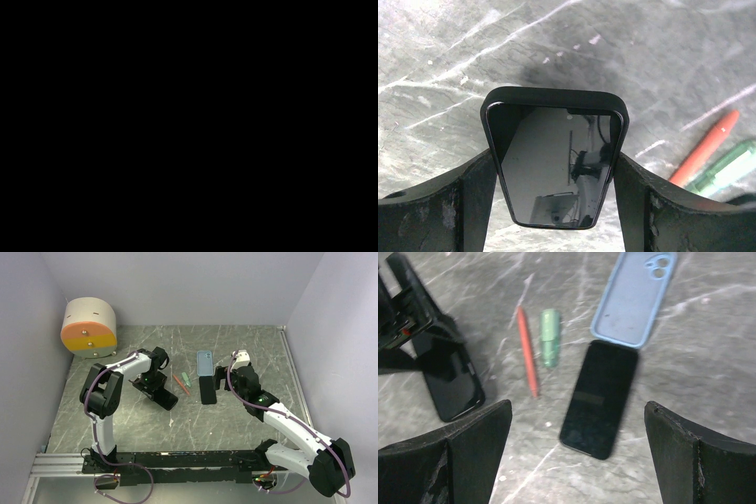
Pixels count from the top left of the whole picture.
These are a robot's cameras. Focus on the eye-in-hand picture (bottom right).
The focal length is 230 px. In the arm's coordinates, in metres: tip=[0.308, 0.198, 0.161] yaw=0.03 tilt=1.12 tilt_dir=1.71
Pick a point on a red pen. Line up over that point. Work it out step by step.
Red pen: at (527, 352)
Spot straight below the gripper: (609, 418)
Offset right in the image ≈ -0.113 m
Offset up in the image ≈ 0.094 m
Image right, in the arm's axes = (cos(yaw), sin(yaw)) = (cos(0.03), sin(0.03)) = (1.000, 0.030)
Image up, in the arm's axes = (-sin(yaw), cos(yaw)) = (-0.030, 1.000)
Move = offset right · image right + offset up · image up = -0.113 · (1.000, 0.030) + 0.094 · (-0.030, 1.000) = (-0.116, 0.091) m
Target = tip + move = (0.308, 0.198) + (-0.116, 0.091) = (0.192, 0.289) m
Distance to move = √((-0.116)² + 0.091²) = 0.147 m
Lined up before the move (within 0.02 m)? 0.147 ≥ 0.02, so no
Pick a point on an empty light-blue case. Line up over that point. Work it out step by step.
Empty light-blue case: at (632, 296)
Spot straight below the gripper: (609, 418)
Offset right in the image ≈ 0.037 m
Offset up in the image ≈ 0.167 m
Image right, in the arm's axes = (cos(yaw), sin(yaw)) = (cos(0.03), sin(0.03)) = (1.000, 0.030)
Image up, in the arm's axes = (-sin(yaw), cos(yaw)) = (-0.030, 1.000)
Move = offset right · image right + offset up · image up = 0.037 · (1.000, 0.030) + 0.167 · (-0.030, 1.000) = (0.032, 0.168) m
Target = tip + move = (0.308, 0.198) + (0.032, 0.168) = (0.340, 0.366) m
Distance to move = √(0.032² + 0.168²) = 0.171 m
Lined up before the move (within 0.02 m)? 0.171 ≥ 0.02, so no
